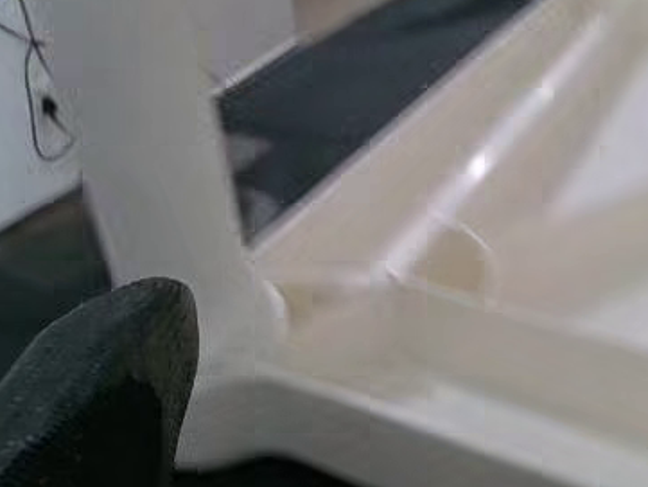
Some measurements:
[request] From where the camera stands, is point x=182, y=362 or point x=18, y=263 closer?
[reply] Point x=182, y=362
[request] Relative to the camera, is point x=363, y=44 farther off than point x=176, y=389? (Y/N)
[reply] Y
[request] Quick one: depth of point x=198, y=70?
[reply] 6.4 inches
[request] Determine whether point x=286, y=78 is located at a distance greater than 40 inches from the camera. (Y/N)
[reply] N
